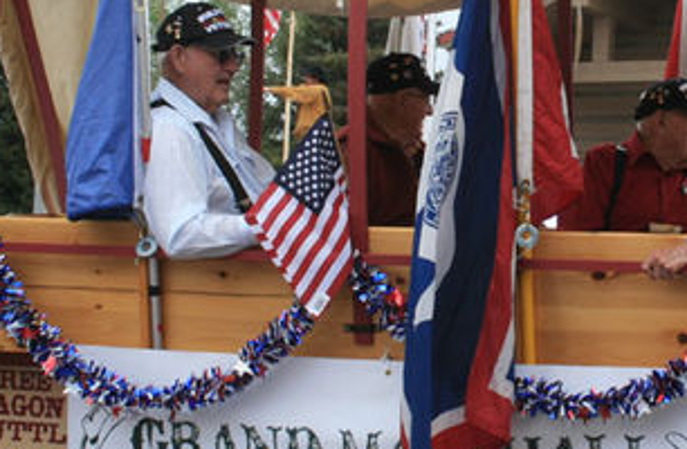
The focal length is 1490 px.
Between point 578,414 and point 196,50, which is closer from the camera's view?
point 578,414

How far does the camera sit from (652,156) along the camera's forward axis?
5.77 m

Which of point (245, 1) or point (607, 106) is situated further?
point (607, 106)

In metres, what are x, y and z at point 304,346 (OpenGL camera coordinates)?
(-0.11, -0.34, -4.21)

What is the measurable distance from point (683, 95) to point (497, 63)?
1.99 m

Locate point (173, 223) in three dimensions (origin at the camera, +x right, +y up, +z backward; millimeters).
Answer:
(-475, 4, -4212)

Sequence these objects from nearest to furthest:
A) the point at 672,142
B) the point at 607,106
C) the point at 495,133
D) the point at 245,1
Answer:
the point at 495,133, the point at 672,142, the point at 245,1, the point at 607,106

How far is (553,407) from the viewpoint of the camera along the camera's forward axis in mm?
3916

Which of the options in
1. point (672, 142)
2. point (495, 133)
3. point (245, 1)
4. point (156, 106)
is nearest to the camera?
point (495, 133)

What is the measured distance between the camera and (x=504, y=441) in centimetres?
388

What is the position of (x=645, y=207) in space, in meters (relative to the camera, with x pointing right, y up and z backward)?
(1.16, 0.06, -5.72)

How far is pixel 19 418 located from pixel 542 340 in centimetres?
168

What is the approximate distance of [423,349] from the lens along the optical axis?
146 inches

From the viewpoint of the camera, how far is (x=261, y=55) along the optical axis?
21.7ft

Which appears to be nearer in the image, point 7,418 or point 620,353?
point 620,353

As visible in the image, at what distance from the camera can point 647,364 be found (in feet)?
12.9

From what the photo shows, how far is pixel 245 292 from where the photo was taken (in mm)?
4251

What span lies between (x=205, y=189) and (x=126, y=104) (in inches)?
15.1

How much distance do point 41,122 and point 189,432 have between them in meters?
2.29

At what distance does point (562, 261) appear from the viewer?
3.94 metres

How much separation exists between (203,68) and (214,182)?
1.37ft

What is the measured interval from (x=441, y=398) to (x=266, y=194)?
72 cm

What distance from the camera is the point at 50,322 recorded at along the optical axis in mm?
4437
